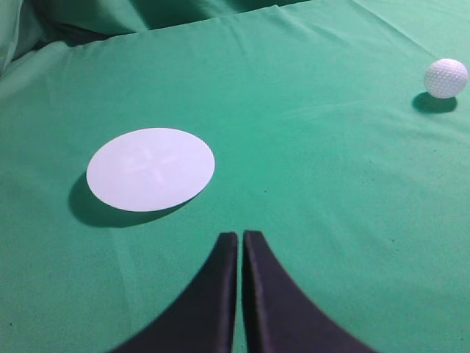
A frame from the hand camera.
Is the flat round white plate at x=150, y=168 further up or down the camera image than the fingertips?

Up

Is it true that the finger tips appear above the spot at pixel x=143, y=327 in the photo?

Yes

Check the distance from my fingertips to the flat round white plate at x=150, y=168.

Approx. 24 centimetres

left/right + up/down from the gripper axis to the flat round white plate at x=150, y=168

8 centimetres left, 5 centimetres down

